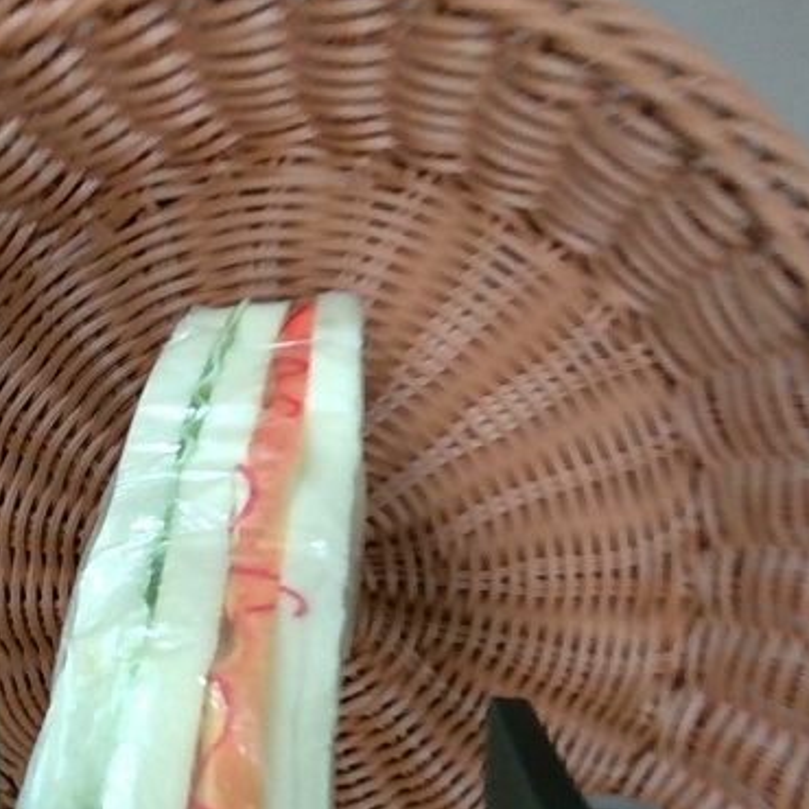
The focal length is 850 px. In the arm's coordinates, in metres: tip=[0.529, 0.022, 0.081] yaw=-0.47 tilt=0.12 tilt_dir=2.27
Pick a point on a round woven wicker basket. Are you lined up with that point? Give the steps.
Round woven wicker basket: at (661, 506)
Going straight down, the gripper lands at: (247, 711)
Offset right in the image ≈ 0.097 m
Offset up in the image ≈ 0.027 m
Image right, in the arm's axes = (cos(yaw), sin(yaw)) = (cos(-0.47), sin(-0.47)) = (0.892, -0.453)
Image up, in the arm's axes = (-sin(yaw), cos(yaw)) = (0.453, 0.892)
Move = offset right × image right + offset up × image up = 0.097 × (0.892, -0.453) + 0.027 × (0.453, 0.892) = (0.099, -0.020) m
Goal = tip + move = (0.529, 0.022) + (0.099, -0.020) = (0.628, 0.002) m
Length of the move = √(0.099² + (-0.020)²) = 0.101 m
Lined up (within 0.02 m)? 0.101 ≥ 0.02, so no
